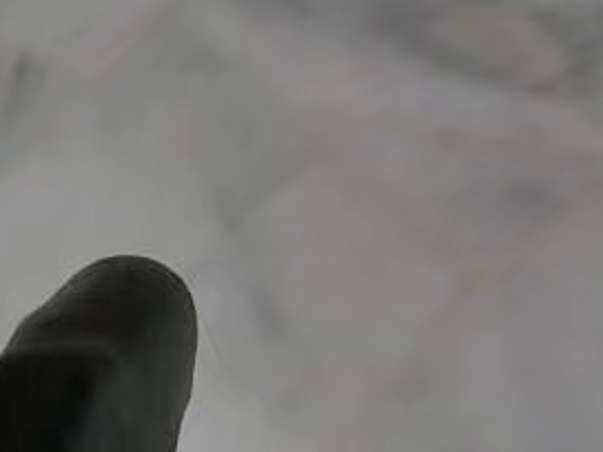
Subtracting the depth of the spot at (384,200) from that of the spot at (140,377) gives -0.545 meters.
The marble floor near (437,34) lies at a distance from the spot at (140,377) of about 0.585 meters.
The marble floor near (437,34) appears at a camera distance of 0.637 meters.
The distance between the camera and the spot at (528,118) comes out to 0.620 meters.
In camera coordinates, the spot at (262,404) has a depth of 0.627 meters.
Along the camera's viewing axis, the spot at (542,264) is 0.608 meters out.
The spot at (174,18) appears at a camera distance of 0.677 meters.
